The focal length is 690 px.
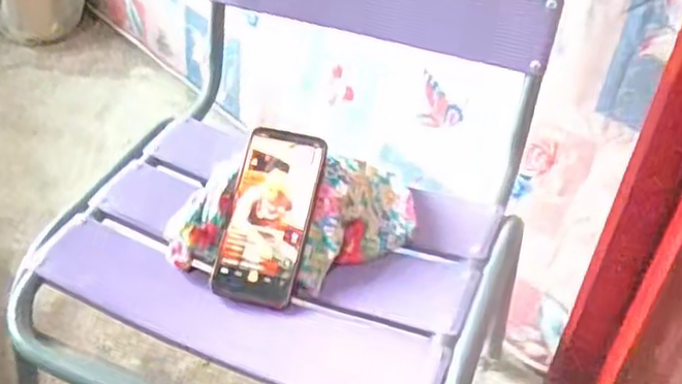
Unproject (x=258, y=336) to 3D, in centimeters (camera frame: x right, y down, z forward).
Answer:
(-7.4, 13.1, 62.8)

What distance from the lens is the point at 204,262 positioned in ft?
2.136

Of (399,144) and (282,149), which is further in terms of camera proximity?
(399,144)

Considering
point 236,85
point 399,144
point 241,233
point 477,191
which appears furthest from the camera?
point 236,85

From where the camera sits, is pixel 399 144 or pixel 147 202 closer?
pixel 147 202

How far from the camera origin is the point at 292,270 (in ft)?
2.075

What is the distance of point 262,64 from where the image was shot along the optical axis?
4.651ft

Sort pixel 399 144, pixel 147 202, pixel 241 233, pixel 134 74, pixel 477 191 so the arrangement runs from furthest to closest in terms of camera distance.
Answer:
1. pixel 134 74
2. pixel 399 144
3. pixel 477 191
4. pixel 147 202
5. pixel 241 233

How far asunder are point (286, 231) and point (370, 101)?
549mm

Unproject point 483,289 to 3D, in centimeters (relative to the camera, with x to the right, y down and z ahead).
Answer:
(13.0, 9.0, 63.7)

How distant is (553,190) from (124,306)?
576 millimetres

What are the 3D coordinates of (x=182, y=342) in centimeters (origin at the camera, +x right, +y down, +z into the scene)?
(-14.2, 13.4, 62.0)

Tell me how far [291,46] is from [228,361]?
0.769 m

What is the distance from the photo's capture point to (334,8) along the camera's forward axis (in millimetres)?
778

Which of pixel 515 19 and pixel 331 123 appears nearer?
pixel 515 19

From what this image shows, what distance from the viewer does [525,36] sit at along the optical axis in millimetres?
691

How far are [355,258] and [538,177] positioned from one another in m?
0.377

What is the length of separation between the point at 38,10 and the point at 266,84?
76.8 cm

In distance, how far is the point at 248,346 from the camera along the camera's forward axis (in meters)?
0.627

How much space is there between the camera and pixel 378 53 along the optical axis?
1.098 m

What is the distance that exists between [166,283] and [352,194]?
19.3cm

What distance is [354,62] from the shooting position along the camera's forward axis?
1.146 metres

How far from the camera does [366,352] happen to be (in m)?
0.608
